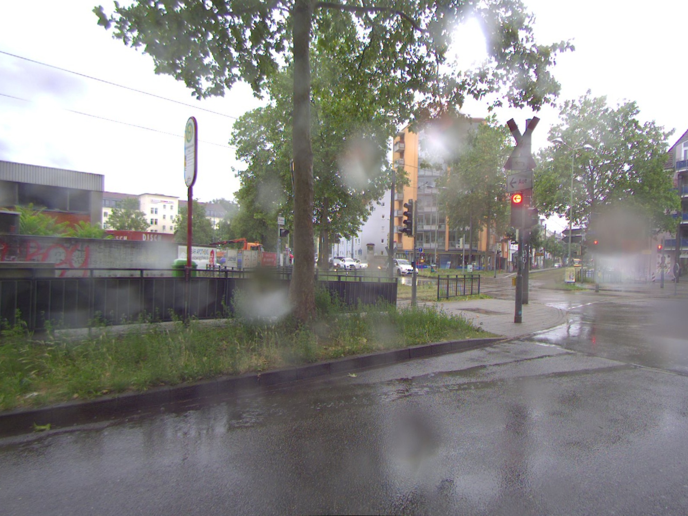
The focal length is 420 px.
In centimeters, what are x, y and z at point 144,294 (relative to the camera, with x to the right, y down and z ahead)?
(-322, 56, 694)

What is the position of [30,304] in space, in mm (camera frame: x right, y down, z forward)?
(-4335, 614, 5984)

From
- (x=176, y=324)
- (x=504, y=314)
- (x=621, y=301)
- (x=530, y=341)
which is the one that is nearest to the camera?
(x=176, y=324)

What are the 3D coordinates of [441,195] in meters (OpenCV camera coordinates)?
(12.76, -7.79, 54.72)

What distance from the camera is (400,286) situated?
20.6 m

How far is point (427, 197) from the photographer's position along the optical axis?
68.2 metres

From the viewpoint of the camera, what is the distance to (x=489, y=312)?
11.8m

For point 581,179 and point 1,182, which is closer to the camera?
point 1,182

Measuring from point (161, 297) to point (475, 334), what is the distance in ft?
18.7

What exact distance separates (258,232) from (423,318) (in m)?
48.8

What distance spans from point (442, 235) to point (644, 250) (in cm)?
2654

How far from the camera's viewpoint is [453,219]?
181 ft

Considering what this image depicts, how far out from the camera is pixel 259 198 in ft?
93.2

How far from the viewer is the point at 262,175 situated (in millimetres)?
28403

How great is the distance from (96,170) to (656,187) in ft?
131

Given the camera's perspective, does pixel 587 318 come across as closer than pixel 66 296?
No

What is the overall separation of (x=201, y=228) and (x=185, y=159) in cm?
5603

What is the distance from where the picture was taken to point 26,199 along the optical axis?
63.8 ft

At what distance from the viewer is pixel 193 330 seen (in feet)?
21.6

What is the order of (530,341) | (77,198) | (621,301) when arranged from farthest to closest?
1. (77,198)
2. (621,301)
3. (530,341)

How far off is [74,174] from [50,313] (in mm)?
17280

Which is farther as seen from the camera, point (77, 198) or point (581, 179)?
point (581, 179)

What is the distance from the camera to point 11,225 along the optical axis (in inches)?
564
